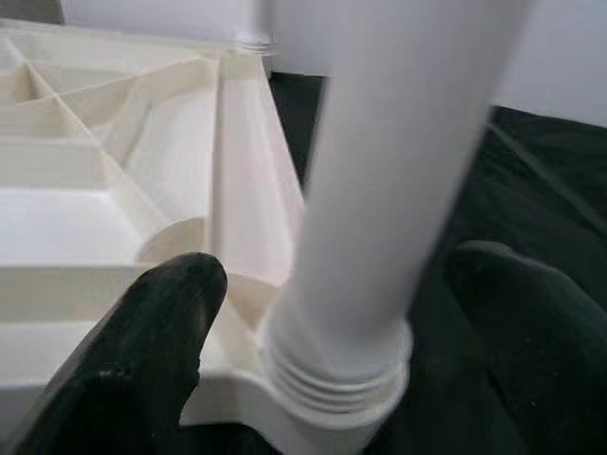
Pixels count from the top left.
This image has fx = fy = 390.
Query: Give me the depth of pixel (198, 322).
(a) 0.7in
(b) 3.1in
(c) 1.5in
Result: (b)
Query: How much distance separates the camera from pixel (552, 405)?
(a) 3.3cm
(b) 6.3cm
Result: (b)
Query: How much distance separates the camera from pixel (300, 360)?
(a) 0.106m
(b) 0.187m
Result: (a)
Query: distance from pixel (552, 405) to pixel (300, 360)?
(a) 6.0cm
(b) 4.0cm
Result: (a)
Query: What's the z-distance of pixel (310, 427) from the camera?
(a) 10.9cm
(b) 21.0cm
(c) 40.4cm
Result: (a)
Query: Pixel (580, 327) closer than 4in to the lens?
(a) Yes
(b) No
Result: (a)
